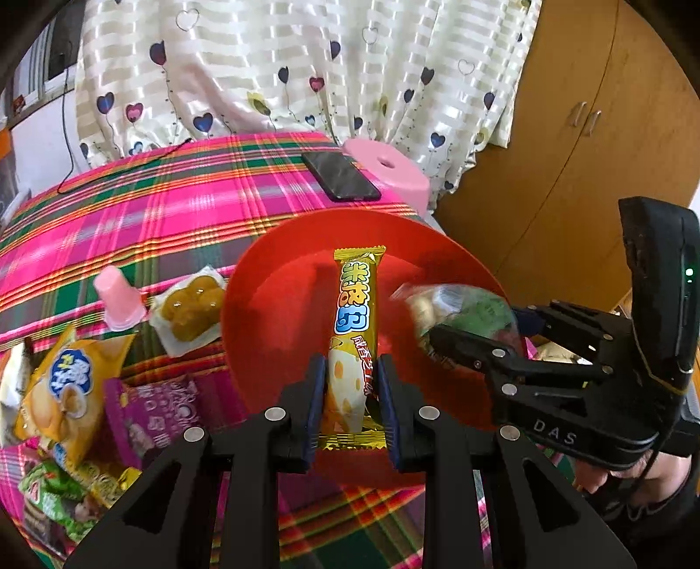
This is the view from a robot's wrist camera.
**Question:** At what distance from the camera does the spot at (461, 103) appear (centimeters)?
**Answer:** Around 60.7 cm

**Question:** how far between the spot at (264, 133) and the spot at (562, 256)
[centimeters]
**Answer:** Around 90.8 cm

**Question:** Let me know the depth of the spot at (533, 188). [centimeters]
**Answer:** Around 67.1 cm

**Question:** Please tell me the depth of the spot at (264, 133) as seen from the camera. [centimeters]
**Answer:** Around 50.2 cm

